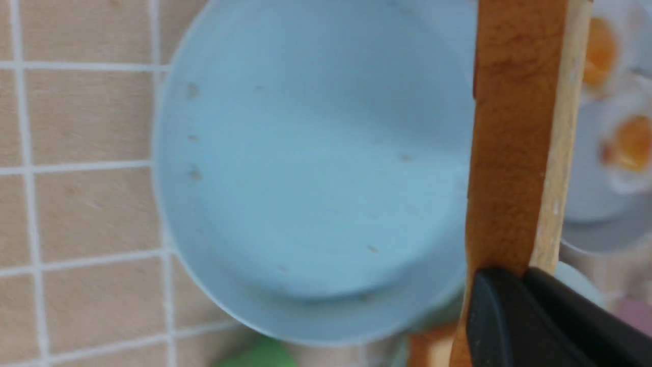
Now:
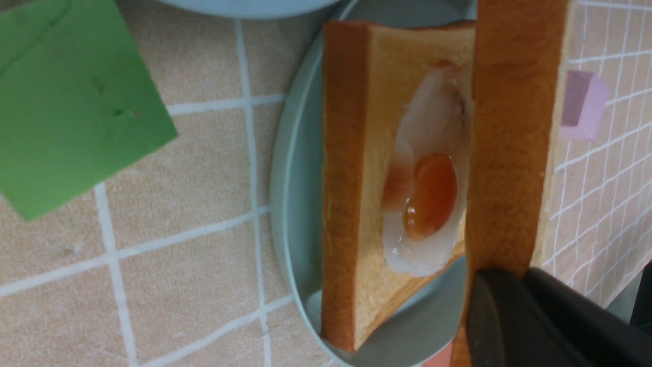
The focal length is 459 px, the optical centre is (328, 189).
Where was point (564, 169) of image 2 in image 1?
out of view
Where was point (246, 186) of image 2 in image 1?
out of view
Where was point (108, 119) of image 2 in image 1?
out of view
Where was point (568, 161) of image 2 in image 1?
out of view
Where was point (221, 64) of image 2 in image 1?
[343, 350]
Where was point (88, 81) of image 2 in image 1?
out of view
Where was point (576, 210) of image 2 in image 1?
out of view
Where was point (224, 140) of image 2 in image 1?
out of view
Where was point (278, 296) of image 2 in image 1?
out of view
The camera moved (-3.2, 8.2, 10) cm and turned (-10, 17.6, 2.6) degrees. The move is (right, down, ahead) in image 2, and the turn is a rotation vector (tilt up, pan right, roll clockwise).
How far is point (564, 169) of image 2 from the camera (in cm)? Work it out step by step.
In image 1: out of view, so can't triangulate
Estimated depth ≈ 36.2 cm
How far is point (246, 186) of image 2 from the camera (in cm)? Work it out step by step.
In image 1: out of view, so can't triangulate
Estimated depth ≈ 16.0 cm
